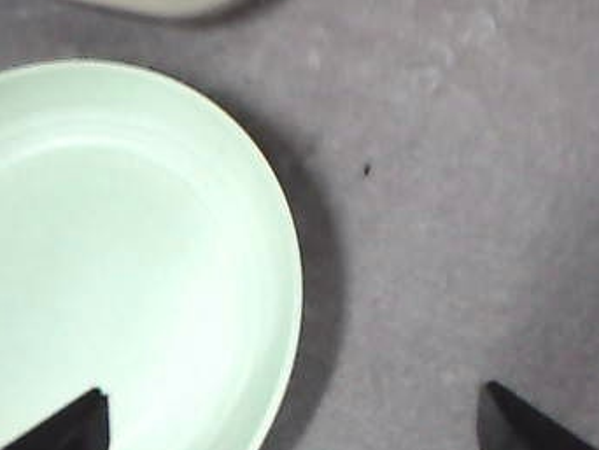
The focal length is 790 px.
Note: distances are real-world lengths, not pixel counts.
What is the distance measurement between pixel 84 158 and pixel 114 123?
20 mm

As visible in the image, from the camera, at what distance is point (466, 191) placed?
302 mm

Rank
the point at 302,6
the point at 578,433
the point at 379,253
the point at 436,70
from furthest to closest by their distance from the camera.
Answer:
the point at 302,6 → the point at 436,70 → the point at 379,253 → the point at 578,433

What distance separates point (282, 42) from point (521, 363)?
0.538 feet

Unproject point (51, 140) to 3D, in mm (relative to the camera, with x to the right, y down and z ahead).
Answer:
(-104, -35, 332)

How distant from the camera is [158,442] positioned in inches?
11.29

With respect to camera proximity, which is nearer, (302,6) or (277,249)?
(277,249)

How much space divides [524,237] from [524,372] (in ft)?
0.163

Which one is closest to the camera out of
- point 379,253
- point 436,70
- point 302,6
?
point 379,253

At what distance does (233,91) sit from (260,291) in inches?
3.64

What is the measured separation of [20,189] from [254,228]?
0.105 m

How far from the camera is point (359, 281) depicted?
0.976 ft

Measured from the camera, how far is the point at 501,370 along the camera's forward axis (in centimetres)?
27.8

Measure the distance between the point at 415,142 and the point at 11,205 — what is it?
0.551 feet

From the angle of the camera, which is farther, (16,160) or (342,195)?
(16,160)

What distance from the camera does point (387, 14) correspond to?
0.334 meters

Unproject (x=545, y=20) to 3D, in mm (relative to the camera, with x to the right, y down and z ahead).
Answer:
(99, -83, 321)

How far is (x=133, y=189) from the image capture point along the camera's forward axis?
322 mm

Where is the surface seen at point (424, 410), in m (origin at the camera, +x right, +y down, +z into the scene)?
(0.044, 0.065, 0.278)

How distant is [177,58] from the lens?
0.344 m

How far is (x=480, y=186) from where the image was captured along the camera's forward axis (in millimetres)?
302

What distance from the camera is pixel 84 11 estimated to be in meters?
0.361
